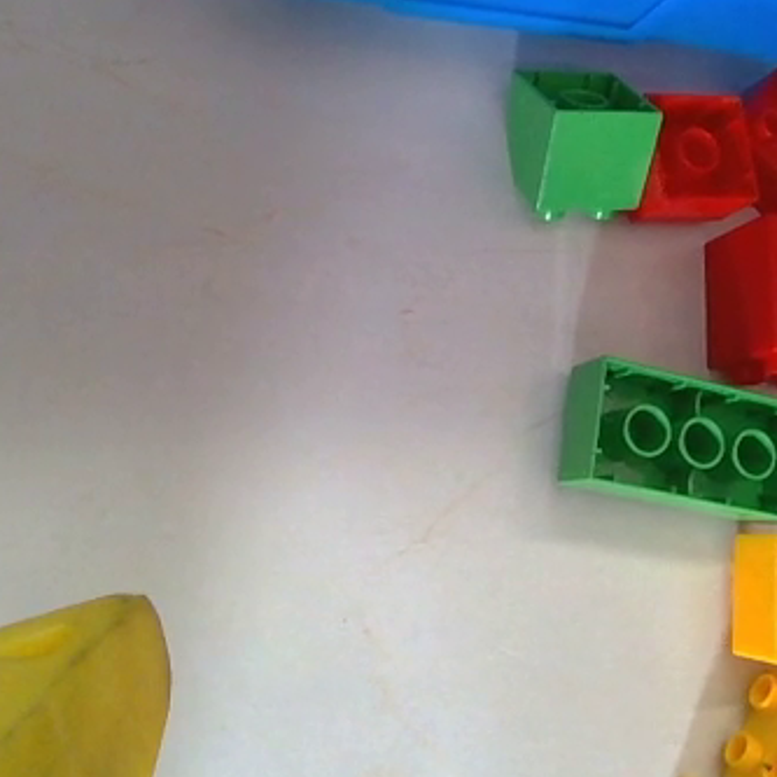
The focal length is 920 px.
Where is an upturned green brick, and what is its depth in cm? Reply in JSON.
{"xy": [687, 439], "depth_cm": 24.3}
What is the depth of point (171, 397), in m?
0.214
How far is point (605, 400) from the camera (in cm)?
23.7
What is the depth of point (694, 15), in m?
0.241
